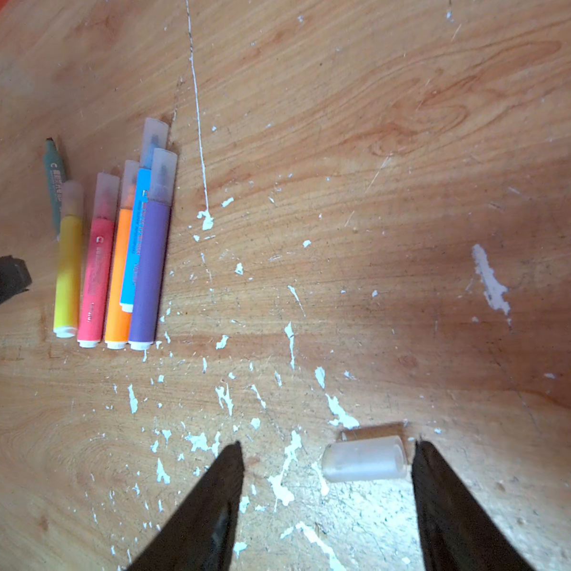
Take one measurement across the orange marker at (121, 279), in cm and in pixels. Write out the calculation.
Real size ~ 13.6 cm
Edge pixels: (116, 348), (131, 160)
Size in the image = sqrt((131 - 116)**2 + (348 - 160)**2) = 189 px
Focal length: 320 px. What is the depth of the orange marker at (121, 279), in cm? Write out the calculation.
Depth = focal length * real size / size in the image = 320 * 13.6 / 189 = 23.0 cm
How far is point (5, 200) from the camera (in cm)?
39.7
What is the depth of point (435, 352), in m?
0.139
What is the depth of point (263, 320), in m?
0.186
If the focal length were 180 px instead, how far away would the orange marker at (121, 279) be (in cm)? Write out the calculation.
Depth = focal length * real size / size in the image = 180 * 13.6 / 189 = 13.0 cm
